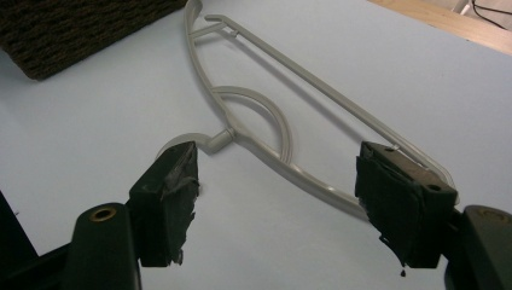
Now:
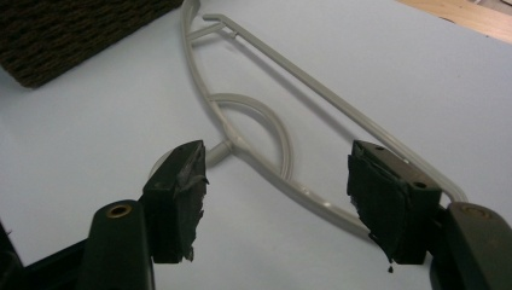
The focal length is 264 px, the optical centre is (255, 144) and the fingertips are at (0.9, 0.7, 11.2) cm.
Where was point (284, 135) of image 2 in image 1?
[284, 125]
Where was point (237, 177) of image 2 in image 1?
[239, 162]
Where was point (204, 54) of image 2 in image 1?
[206, 52]
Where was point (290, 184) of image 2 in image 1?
[291, 170]
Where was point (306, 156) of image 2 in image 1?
[306, 145]
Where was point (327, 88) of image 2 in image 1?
[325, 84]
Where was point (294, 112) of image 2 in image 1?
[293, 105]
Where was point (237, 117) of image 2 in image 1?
[238, 109]
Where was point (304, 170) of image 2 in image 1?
[305, 158]
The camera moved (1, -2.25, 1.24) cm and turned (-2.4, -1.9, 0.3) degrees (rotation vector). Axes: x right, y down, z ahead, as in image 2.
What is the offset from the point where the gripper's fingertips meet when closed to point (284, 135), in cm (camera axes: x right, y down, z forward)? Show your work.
In image 1: (284, 125)
Lens distortion: small
Without the rotation = (284, 125) rotated by (2.4, 1.9, -0.3) degrees = (293, 114)
Disparity in y = 114 - 135 = -21 px
Pixels from centre = 114 - 144 = -30 px
Depth = (focal length * move down - pixels from centre * move ahead) / disparity = (264 * (-2.25) - (-30) * 1.24) / (-21) = (-594 - (-37.2)) / (-21) = -556.8 / (-21) = 26.5 cm
Right of the camera = (x - centre x) * depth / focal length = (284 - 255) * 26.5 / 264 = 2.9 cm
Down from the camera = (y - centre y) * depth / focal length = (135 - 144) * 26.5 / 264 = -0.9 cm
Offset = (right, down, depth) - fingertips = (2.9, -0.9, 26.5) - (0.9, 0.7, 11.2) = (2.0, -1.6, 15.3) cm
Between the fingers? no
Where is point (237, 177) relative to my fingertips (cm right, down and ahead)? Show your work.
In image 1: (239, 162)
Lens distortion: small
Without the rotation = (239, 162) rotated by (2.4, 1.9, -0.3) degrees = (248, 151)
Disparity in y = 151 - 177 = -26 px
Pixels from centre = 151 - 144 = 7 px
Depth = (focal length * move down - pixels from centre * move ahead) / disparity = (264 * (-2.25) - 7 * 1.24) / (-26) = (-594 - 8.68) / (-26) = -602.68 / (-26) = 23.2 cm
Right of the camera = (x - centre x) * depth / focal length = (237 - 255) * 23.2 / 264 = -1.6 cm
Down from the camera = (y - centre y) * depth / focal length = (177 - 144) * 23.2 / 264 = 2.9 cm
Offset = (right, down, depth) - fingertips = (-1.6, 2.9, 23.2) - (0.9, 0.7, 11.2) = (-2.5, 2.2, 12.0) cm
Between the fingers? no
